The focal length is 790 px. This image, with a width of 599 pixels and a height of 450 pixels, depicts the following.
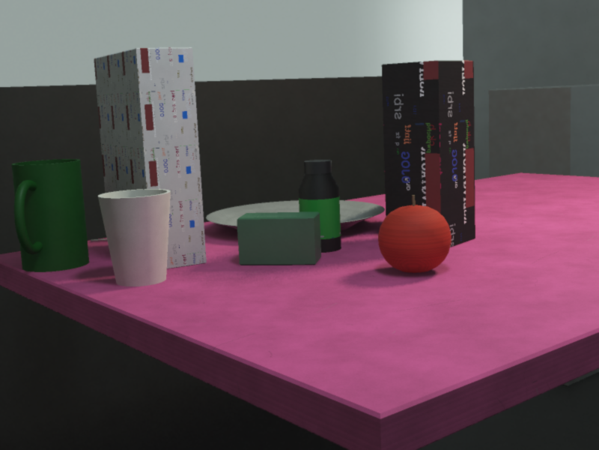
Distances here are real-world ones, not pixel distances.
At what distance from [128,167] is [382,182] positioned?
1.018 meters

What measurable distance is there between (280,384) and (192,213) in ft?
1.192

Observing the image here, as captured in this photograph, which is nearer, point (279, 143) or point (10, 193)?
point (10, 193)

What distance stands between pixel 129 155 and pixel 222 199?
2.274 feet

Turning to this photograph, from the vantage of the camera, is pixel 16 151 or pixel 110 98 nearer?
pixel 110 98

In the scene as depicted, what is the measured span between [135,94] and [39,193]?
0.147 meters

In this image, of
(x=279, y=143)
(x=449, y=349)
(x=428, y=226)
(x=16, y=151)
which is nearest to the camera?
(x=449, y=349)

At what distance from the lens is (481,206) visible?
1151 mm

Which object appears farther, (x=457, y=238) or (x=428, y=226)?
(x=457, y=238)

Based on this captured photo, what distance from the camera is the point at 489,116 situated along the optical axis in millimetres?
2874

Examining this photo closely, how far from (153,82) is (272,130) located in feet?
2.640

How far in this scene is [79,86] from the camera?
1328 millimetres

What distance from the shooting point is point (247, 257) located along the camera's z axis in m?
0.816

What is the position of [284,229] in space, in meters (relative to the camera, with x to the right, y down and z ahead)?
(-0.015, 0.004, 0.804)

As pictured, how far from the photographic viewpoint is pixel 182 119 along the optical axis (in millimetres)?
807

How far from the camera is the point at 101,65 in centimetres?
89.1

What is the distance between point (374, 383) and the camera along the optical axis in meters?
0.471

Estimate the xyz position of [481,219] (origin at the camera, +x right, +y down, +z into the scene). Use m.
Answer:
(0.238, -0.007, 1.040)

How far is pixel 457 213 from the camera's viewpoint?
87.0 cm

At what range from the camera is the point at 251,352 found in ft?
1.765

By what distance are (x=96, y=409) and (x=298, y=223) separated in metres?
0.776

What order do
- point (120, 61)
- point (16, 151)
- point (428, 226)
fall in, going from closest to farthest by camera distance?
point (428, 226) < point (120, 61) < point (16, 151)

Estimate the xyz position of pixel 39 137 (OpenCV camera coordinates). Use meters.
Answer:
(-0.425, -0.142, 1.293)
